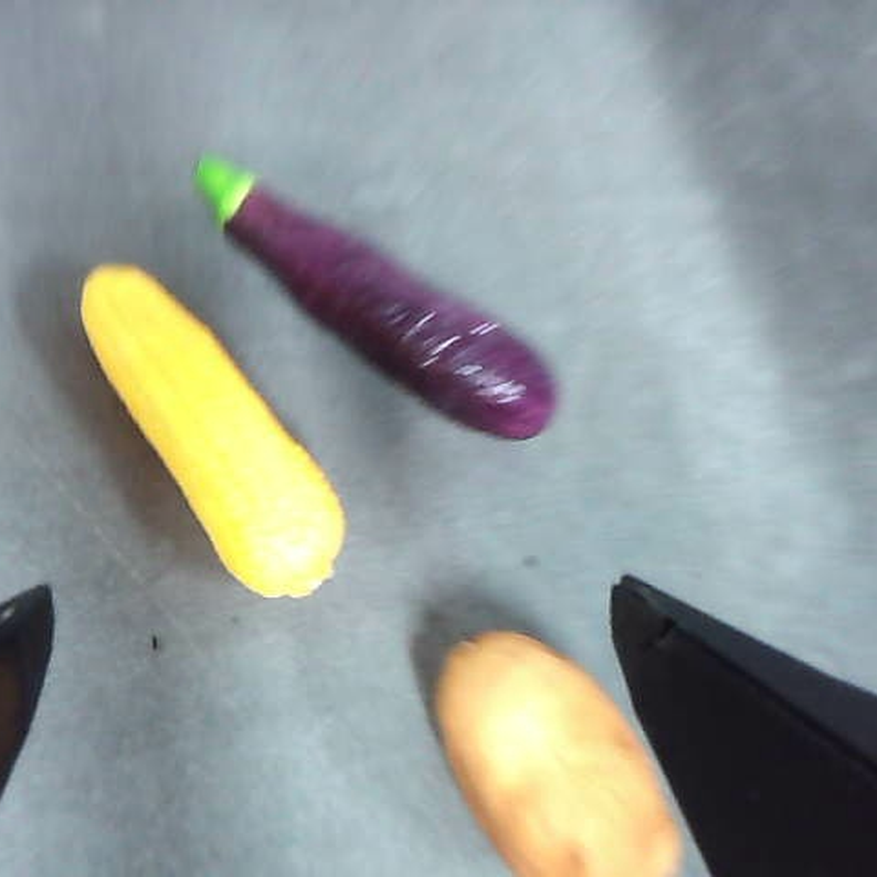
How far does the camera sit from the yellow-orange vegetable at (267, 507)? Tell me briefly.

About 272 millimetres from the camera.

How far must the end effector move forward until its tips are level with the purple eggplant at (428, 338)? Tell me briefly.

Roughly 186 millimetres ahead of the tips.

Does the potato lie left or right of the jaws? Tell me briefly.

I'm going with right.

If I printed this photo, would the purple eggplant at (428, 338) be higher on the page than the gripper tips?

Yes.

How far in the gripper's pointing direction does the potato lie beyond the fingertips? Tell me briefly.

Roughly 83 millimetres.

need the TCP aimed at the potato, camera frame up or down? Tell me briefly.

Should be down.

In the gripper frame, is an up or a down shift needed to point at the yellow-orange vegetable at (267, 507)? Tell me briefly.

It's down in the gripper's frame.

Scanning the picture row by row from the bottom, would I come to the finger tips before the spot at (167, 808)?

No.

